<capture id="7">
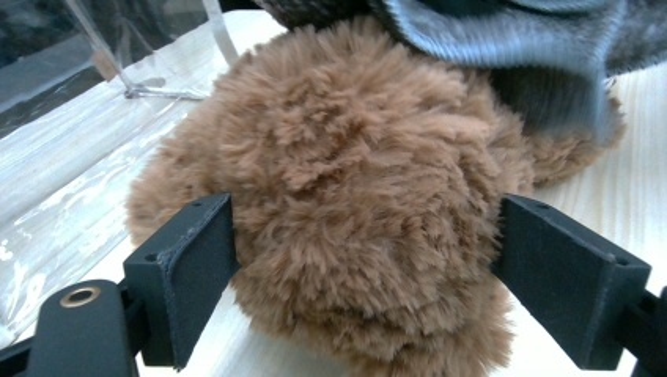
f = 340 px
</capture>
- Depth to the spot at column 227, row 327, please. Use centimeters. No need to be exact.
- Estimated at 18 cm.
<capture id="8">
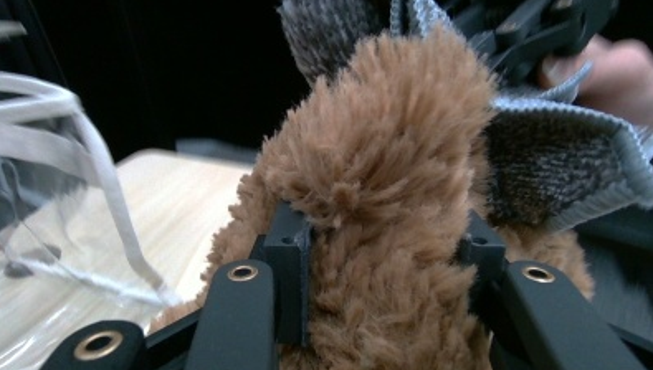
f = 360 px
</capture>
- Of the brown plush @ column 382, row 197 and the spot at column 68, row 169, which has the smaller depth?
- The closer one is the brown plush @ column 382, row 197.
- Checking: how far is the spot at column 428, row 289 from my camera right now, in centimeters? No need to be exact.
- I'd estimate 8 cm.
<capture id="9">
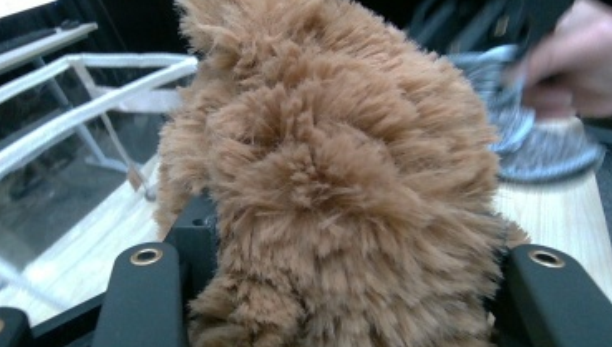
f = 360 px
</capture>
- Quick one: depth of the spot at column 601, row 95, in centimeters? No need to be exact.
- Roughly 22 cm.
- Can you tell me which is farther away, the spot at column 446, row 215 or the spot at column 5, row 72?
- The spot at column 5, row 72.
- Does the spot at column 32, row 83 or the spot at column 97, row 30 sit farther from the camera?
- The spot at column 97, row 30 is deeper.
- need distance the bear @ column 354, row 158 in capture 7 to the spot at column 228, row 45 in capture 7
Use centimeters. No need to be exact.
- It comes to 22 cm.
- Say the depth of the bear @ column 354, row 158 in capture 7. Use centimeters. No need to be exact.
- It's roughly 8 cm from the lens.
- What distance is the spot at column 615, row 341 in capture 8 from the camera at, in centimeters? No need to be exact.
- About 5 cm.
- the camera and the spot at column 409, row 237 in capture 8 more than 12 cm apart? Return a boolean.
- False
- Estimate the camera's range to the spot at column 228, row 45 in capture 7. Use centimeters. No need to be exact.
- The depth is 26 cm.
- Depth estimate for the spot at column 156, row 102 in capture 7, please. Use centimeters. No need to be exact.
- Approximately 36 cm.
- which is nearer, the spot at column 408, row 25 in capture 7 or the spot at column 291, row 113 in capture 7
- The spot at column 291, row 113 in capture 7 is closer to the camera.
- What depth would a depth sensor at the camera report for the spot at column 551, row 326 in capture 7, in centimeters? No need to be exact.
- I'd estimate 8 cm.
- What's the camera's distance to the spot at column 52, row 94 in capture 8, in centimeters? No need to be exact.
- 20 cm from the camera.
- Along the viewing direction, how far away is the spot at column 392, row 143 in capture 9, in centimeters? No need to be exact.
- About 8 cm.
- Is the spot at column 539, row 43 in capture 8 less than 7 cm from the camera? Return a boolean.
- False
